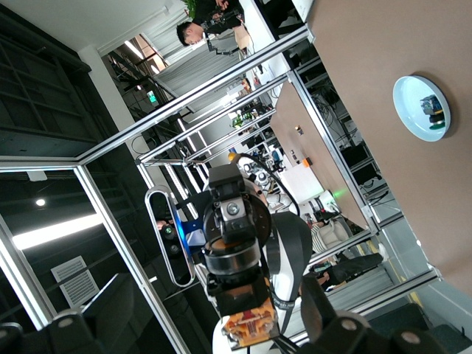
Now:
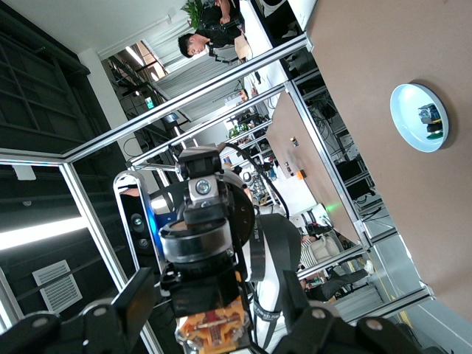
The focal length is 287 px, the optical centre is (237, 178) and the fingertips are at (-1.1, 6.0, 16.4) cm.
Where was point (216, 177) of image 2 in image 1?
[242, 198]
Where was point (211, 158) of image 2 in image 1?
[236, 182]
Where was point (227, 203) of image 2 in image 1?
[252, 218]
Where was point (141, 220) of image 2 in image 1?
[171, 229]
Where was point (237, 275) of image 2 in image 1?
[266, 280]
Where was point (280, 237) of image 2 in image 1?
[293, 234]
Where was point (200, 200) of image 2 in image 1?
[231, 220]
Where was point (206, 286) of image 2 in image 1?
[243, 292]
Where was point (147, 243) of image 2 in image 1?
[178, 248]
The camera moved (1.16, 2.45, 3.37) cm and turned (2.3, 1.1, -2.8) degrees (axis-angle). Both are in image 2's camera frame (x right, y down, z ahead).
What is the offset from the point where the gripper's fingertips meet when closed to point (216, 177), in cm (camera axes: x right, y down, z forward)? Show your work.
Match in image 1: (242, 198)
Lens distortion: small
Without the rotation = (242, 198) rotated by (-2.3, -1.1, 2.8) degrees = (235, 210)
Parallax in y = 210 − 177 = 33 px
Pixels from centre = 210 − 178 = 32 px
Depth = (focal length × move down − pixels from centre × move ahead) / parallax = (287 × 2.45 − 32 × 3.37) / 33 = (703.15 − 107.84) / 33 = 595.31 / 33 = 18.0 cm
Right of the camera = (x − centre x) × depth / focal length = (216 − 237) × 18.0 / 287 = -1.3 cm
Down from the camera = (y − centre y) × depth / focal length = (177 − 178) × 18.0 / 287 = -0.1 cm
From the fingertips = (right, down, depth) − fingertips = (-1.3, -0.1, 18.0) − (-1.1, 6.0, 16.4) = (-0.2, -6.1, 1.6) cm
Is that point where the fingertips would close? no
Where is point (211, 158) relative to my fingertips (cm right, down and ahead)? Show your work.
Match in image 1: (236, 182)
Lens distortion: small
Without the rotation = (236, 182) rotated by (-2.3, -1.1, 2.8) degrees = (230, 193)
Parallax in y = 193 − 158 = 35 px
Pixels from centre = 193 − 178 = 15 px
Depth = (focal length × move down − pixels from centre × move ahead) / parallax = (287 × 2.45 − 15 × 3.37) / 35 = (703.15 − 50.55) / 35 = 652.6 / 35 = 18.6 cm
Right of the camera = (x − centre x) × depth / focal length = (211 − 237) × 18.6 / 287 = -1.7 cm
Down from the camera = (y − centre y) × depth / focal length = (158 − 178) × 18.6 / 287 = -1.3 cm
From the fingertips = (right, down, depth) − fingertips = (-1.7, -1.3, 18.6) − (-1.1, 6.0, 16.4) = (-0.6, -7.3, 2.2) cm
Is that point where the fingertips would close? no
